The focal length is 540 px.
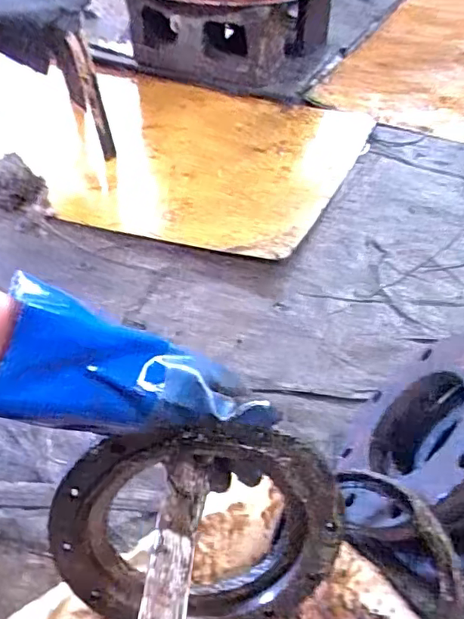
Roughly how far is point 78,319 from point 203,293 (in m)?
0.501

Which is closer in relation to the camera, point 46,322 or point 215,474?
point 46,322

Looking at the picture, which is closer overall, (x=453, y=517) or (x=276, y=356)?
(x=453, y=517)

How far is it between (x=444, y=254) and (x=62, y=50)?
811 mm

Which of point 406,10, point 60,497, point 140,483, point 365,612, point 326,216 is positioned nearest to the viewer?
point 60,497

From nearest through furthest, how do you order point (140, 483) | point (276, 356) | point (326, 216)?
1. point (140, 483)
2. point (276, 356)
3. point (326, 216)

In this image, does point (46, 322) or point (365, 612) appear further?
point (365, 612)

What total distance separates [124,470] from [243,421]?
0.350 feet

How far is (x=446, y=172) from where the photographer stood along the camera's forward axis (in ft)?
3.782

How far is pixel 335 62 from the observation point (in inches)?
61.85

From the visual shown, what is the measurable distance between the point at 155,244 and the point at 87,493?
0.557 m

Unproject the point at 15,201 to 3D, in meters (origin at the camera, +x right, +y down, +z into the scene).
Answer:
(-0.391, -0.194, 1.011)

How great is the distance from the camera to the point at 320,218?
39.32 inches

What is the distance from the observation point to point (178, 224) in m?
0.962

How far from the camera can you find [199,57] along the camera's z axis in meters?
1.438

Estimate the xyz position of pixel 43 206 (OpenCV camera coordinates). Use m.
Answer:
(-0.336, -0.182, 0.996)

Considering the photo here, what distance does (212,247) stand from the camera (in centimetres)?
90.7

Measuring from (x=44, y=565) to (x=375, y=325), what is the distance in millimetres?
533

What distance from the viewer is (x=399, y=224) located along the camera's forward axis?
0.993 metres

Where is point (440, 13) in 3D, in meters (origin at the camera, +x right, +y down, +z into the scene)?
(0.812, -1.149, 2.144)

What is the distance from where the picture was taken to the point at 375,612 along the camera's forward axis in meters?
0.495

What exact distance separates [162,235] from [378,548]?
1.978ft

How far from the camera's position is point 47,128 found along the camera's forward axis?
1668 millimetres
